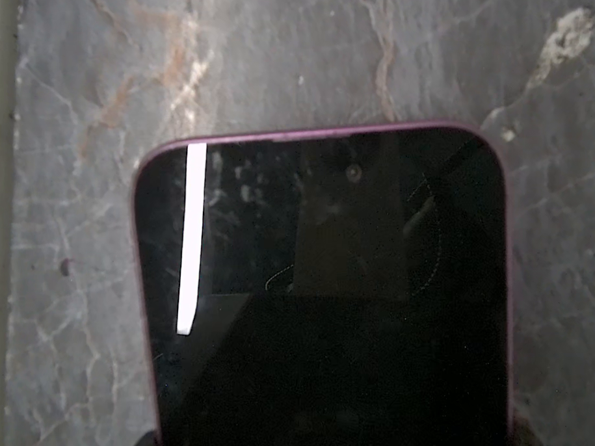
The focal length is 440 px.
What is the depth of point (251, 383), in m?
0.086
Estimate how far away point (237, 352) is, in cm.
8.5
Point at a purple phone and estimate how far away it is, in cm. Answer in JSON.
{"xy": [322, 246], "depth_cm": 8.3}
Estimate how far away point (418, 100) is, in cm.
8.9
